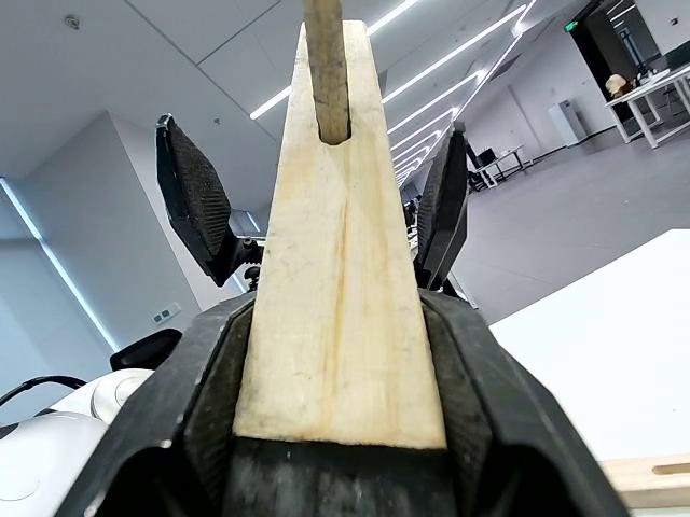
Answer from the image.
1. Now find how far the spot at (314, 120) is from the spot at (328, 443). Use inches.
4.0 in
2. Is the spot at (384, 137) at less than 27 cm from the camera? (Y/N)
Y
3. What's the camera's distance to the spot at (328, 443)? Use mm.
63 mm
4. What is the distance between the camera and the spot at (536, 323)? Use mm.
604 mm
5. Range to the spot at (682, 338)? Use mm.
388 mm
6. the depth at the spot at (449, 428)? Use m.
0.062 m
